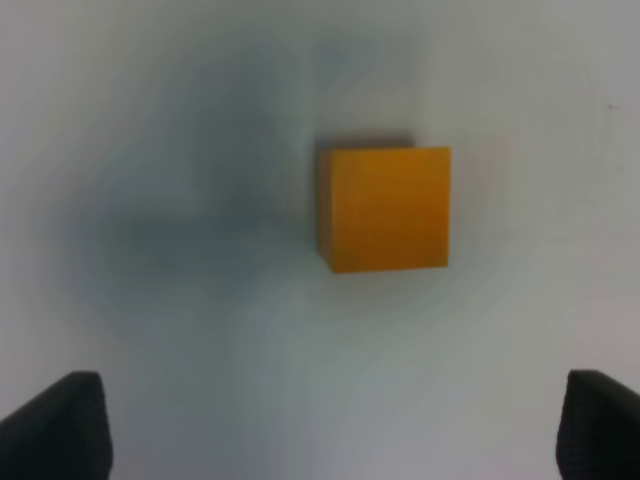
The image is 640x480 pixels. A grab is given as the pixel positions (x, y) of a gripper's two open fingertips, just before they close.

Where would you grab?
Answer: [[295, 210], [451, 209]]

